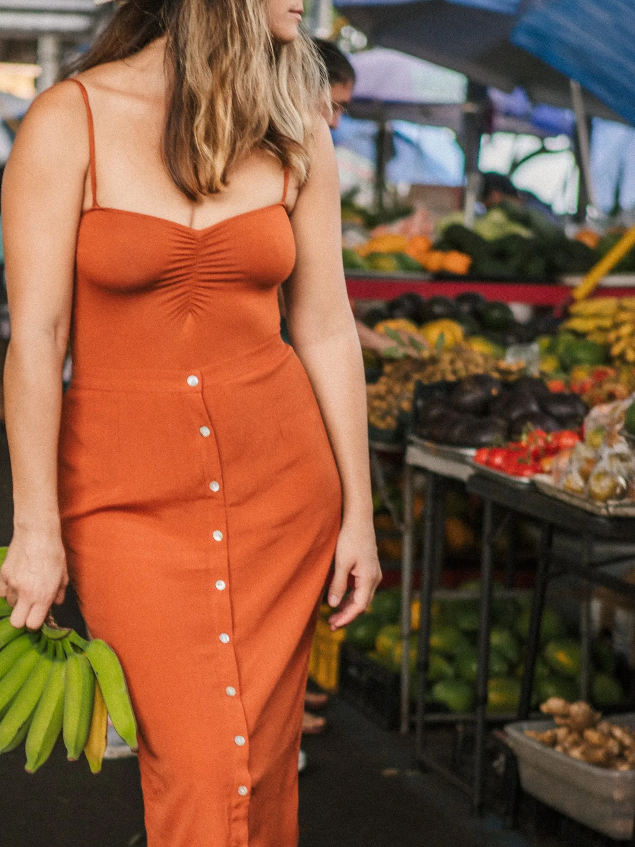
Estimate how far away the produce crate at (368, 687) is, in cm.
502.7
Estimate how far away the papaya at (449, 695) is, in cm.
466.8
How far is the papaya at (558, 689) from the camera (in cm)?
454.7
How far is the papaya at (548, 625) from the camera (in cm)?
481.2
